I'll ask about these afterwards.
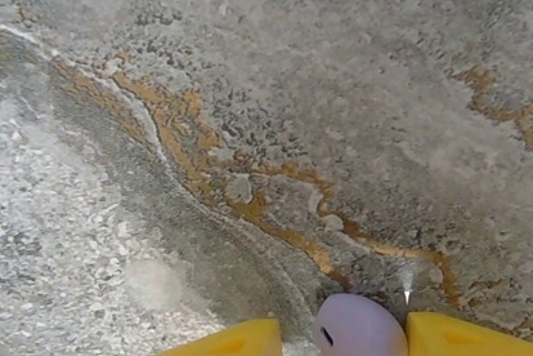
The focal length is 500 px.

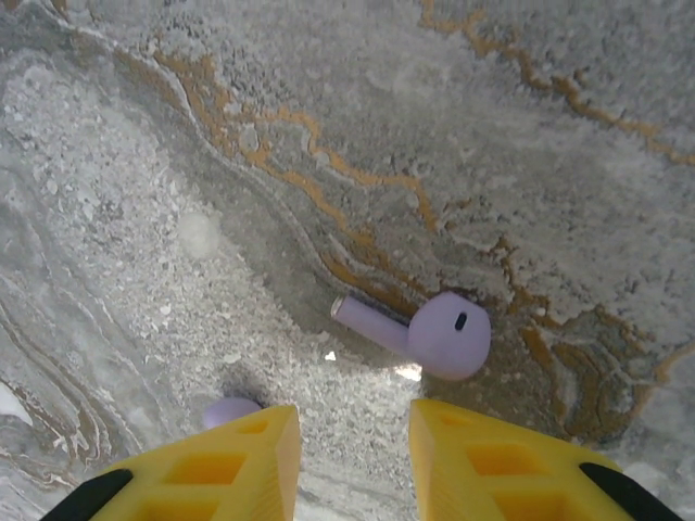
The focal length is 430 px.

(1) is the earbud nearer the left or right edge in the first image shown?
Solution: Right.
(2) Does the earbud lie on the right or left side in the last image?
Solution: Left.
